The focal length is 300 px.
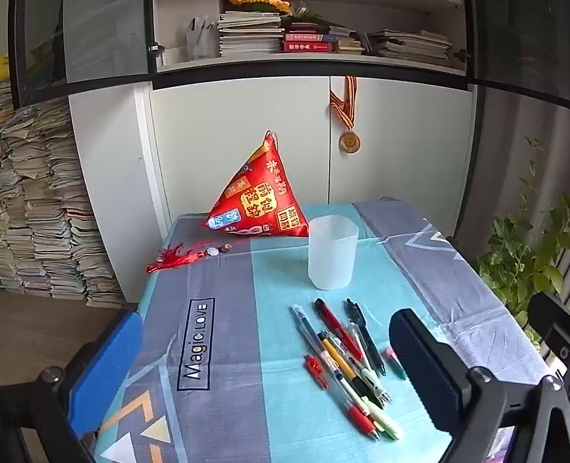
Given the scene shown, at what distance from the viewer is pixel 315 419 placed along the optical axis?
0.874 feet

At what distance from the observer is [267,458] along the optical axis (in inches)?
8.91

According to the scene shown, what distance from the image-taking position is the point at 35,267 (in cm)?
101.3

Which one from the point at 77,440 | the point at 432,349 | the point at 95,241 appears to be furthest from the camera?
the point at 95,241

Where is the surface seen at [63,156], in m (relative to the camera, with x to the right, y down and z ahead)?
(-0.771, -0.261, 0.788)

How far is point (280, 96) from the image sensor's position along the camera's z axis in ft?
2.512

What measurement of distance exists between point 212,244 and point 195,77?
1.661 ft

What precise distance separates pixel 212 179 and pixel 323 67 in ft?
1.552

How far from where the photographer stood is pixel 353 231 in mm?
437

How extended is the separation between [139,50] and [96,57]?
13.5 centimetres

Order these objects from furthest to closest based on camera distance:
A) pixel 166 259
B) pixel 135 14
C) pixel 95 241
pixel 95 241
pixel 135 14
pixel 166 259

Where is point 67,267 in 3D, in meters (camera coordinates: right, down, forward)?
(-0.943, 0.159, 1.019)

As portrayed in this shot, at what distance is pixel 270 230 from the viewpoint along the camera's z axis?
0.564 meters

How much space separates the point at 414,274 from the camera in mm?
473

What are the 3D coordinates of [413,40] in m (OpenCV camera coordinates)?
(0.457, -0.657, 0.793)

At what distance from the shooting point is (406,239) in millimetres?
565

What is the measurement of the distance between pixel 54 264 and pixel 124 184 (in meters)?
0.657

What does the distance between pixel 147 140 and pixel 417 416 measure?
2.887ft

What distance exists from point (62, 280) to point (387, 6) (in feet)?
5.976

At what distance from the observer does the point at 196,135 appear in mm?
798

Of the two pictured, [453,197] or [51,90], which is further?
[453,197]

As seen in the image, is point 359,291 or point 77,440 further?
point 359,291

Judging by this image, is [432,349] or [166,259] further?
[166,259]
